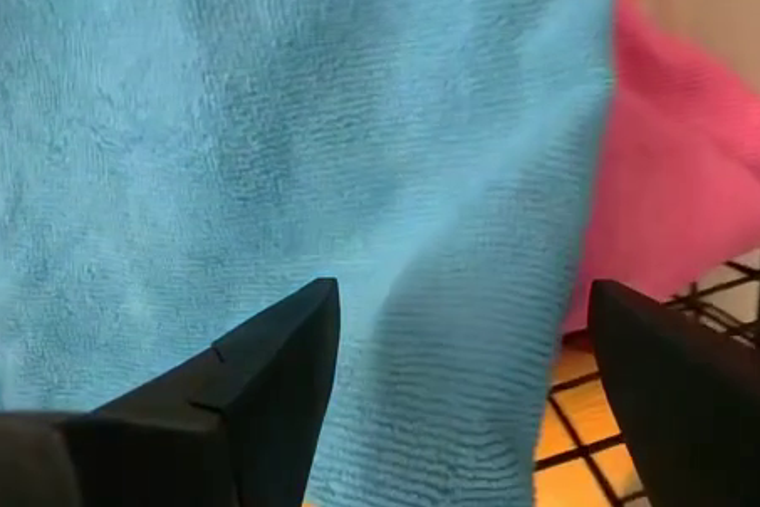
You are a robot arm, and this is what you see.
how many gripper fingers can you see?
two
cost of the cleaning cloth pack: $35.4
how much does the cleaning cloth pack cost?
$35.4
distance camera the pink towel at (687,173)
Use cm.
Along the camera's viewing axis, the pink towel at (687,173) is 15.5 cm out.
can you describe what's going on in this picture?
a light blue, fuzzy-looking cloth fills most of the view, with a pink cloth partly visible behind it on the right. two dark gripper fingers reach in from the bottom, and there's some black wire grid with an orange-yellow area under it at the lower right.
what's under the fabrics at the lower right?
a black wire grid, maybe a basket or rack
Lateral offset, tool tip to the pink towel at (687,173)? Use cm.
To be in line with the pink towel at (687,173), the fingertips should slide 6.6 cm to the right.
